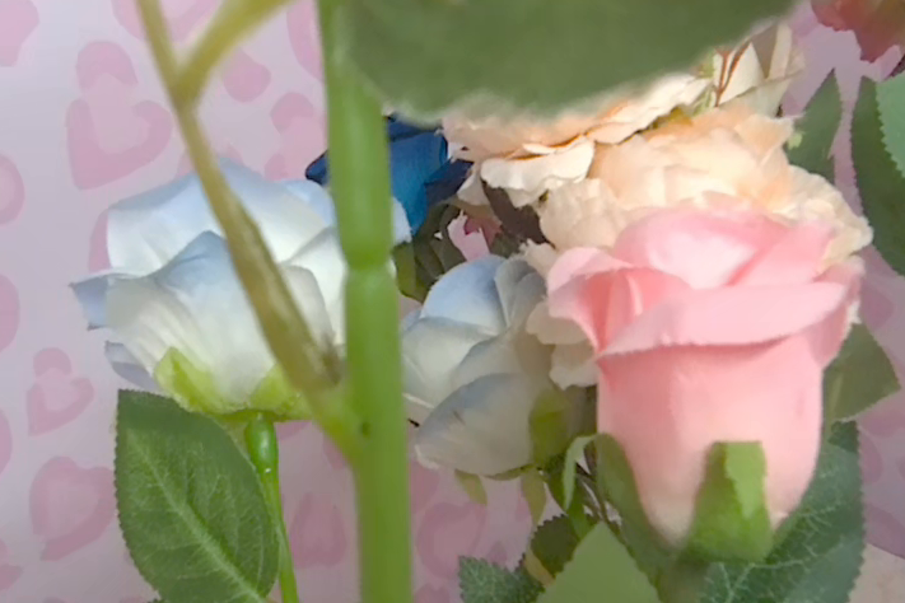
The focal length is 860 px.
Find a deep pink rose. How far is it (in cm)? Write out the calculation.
Position in the image: (717, 311)
Opposite edges: (673, 209), (795, 506)
Size in pixels = √((795 - 673)² + (506 - 209)²) = 321 px
True size ≈ 5.1 cm
Distance = focal length × true size / size in pixels = 860 × 5.1 / 321 = 13.7 cm
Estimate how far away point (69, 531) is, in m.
0.561
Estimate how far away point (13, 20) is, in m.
0.484
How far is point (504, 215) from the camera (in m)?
0.242
